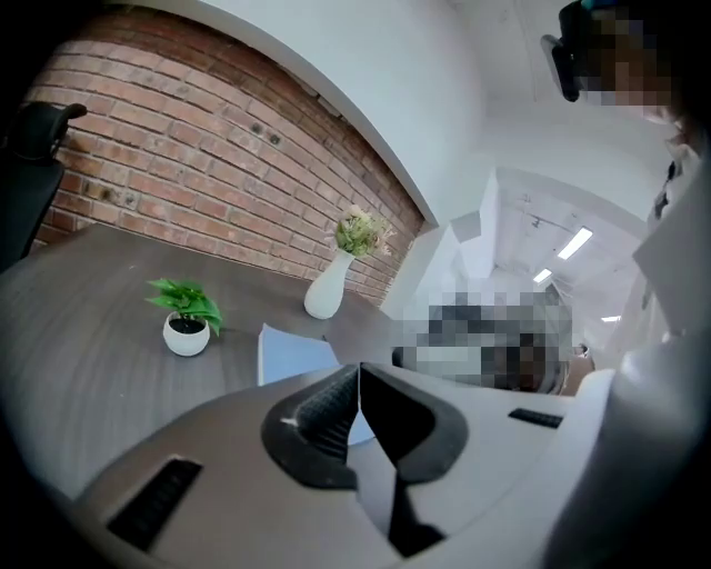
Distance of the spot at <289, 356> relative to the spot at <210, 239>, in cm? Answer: About 50 centimetres, straight-line.
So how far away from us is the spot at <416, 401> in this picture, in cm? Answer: Approximately 6 centimetres.
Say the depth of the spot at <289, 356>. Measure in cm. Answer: 27 centimetres from the camera.
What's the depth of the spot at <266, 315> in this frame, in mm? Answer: 355 millimetres.
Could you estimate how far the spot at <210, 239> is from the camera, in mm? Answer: Roughly 447 millimetres.
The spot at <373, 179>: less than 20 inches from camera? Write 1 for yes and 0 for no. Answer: 0
